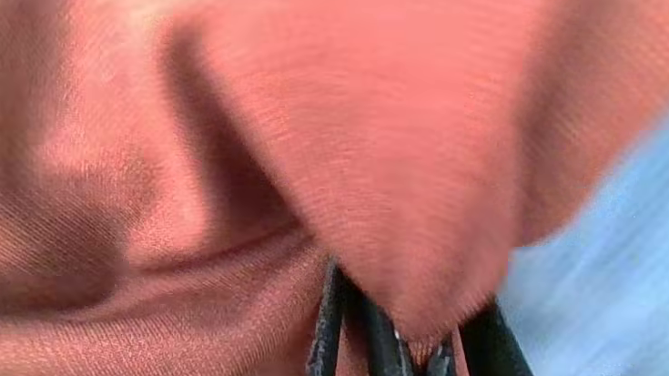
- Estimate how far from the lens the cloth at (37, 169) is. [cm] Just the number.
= 11.6
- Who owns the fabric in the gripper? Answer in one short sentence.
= I can't tell who owns it from the photo.
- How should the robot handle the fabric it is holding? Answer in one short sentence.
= Keep a firm but gentle grip and lift it slowly so it doesn't slip or snag.
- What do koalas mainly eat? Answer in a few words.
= Eucalyptus leaves
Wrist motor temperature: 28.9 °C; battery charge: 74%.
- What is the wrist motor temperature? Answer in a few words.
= 28.9 °C
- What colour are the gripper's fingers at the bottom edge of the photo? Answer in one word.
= Black
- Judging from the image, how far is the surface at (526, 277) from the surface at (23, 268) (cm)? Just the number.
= 10.2
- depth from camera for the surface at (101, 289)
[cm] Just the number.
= 12.4
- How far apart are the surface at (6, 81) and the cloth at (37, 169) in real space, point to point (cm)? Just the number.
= 1.7
